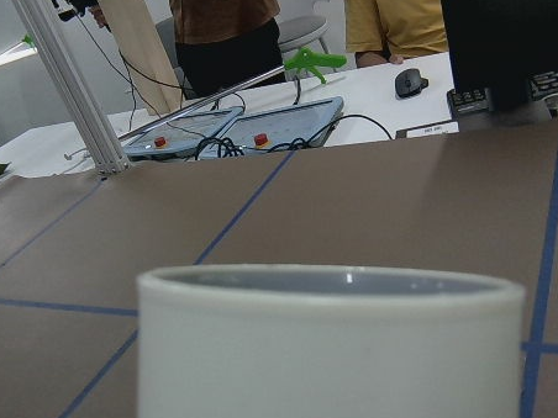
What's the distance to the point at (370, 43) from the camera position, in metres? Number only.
1.80
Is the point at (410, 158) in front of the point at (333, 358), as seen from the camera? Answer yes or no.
no
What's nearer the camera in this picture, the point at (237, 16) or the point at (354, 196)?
point at (354, 196)
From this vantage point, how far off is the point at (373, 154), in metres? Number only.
0.83
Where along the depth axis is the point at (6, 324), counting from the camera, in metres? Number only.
0.74
